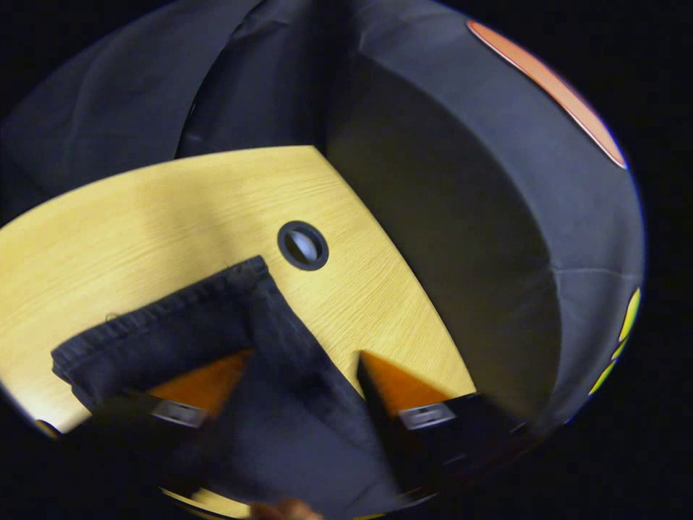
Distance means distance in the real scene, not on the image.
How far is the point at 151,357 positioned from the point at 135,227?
0.415 feet

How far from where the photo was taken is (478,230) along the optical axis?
248 millimetres

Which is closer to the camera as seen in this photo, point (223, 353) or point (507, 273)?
point (223, 353)

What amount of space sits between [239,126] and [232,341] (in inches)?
16.46

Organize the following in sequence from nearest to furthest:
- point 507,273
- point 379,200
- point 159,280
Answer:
point 159,280
point 507,273
point 379,200

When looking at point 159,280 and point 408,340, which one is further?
point 408,340

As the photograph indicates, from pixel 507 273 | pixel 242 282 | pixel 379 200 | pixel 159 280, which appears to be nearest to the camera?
pixel 159 280

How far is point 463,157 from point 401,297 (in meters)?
0.232

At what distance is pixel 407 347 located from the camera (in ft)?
0.967

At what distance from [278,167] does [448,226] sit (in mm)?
250

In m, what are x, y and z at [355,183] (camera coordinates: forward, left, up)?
(0.341, -0.017, 0.135)

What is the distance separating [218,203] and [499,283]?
1.188 ft

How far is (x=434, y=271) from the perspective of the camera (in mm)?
334

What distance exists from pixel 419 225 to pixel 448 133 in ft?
0.489

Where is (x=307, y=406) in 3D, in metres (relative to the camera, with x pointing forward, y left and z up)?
(0.165, 0.029, -0.148)

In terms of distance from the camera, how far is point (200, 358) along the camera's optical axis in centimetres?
13.1

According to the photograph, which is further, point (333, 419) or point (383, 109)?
point (383, 109)

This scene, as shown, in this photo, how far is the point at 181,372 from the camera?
0.115m

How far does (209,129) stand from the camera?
0.322 metres

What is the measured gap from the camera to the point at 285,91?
0.890 ft

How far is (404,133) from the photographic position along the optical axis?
0.231 meters

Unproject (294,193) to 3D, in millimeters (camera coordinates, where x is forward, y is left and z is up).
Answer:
(292, 67, 101)

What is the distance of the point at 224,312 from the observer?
0.546 ft
